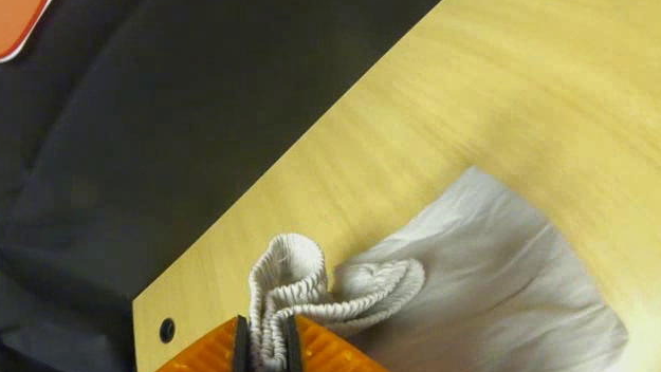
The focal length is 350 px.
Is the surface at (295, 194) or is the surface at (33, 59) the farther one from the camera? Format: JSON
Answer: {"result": "surface at (295, 194)"}
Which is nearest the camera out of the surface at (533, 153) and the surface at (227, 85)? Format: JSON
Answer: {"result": "surface at (533, 153)"}
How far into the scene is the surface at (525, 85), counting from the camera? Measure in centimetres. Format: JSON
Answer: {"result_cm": 29.9}
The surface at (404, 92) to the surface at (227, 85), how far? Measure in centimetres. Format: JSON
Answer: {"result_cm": 21.3}
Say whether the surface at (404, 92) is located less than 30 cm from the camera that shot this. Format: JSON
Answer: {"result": false}
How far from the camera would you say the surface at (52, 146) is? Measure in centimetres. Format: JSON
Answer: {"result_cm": 29.1}
